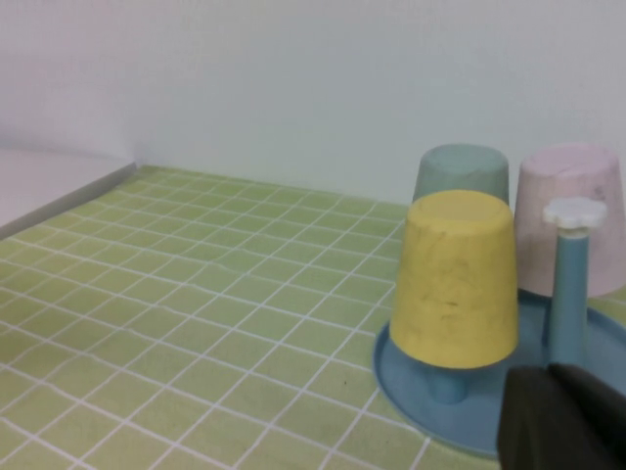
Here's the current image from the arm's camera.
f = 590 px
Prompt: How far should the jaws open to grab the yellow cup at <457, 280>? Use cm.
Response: About 6.6 centimeters

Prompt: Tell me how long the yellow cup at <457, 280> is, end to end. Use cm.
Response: About 10.2 centimeters

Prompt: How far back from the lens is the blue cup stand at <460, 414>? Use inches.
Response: About 15.1 inches

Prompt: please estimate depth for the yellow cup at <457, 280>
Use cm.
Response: About 32.5 centimeters

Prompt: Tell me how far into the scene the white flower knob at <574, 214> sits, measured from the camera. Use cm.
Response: About 31.0 centimeters

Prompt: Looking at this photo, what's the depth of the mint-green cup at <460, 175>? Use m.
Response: About 0.378 meters

